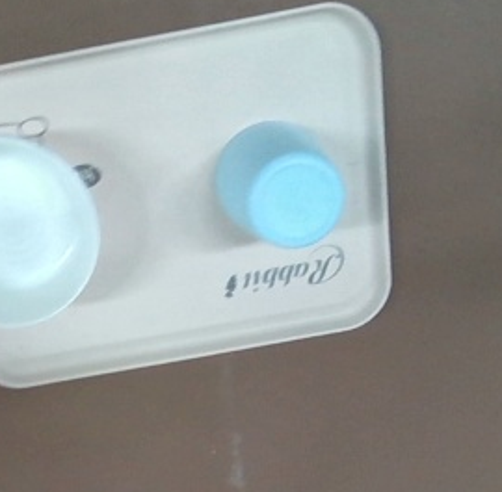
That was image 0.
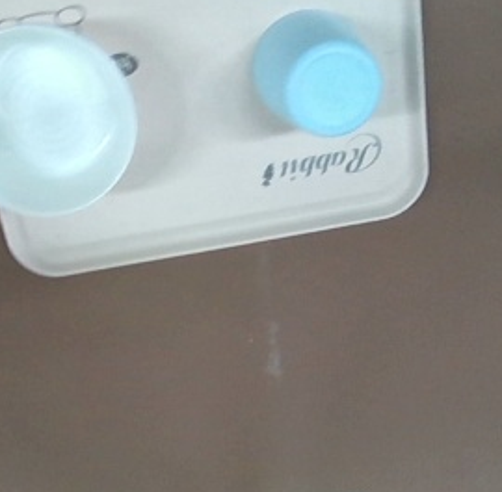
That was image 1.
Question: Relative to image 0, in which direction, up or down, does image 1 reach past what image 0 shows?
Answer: down

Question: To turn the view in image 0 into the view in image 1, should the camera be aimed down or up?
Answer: down

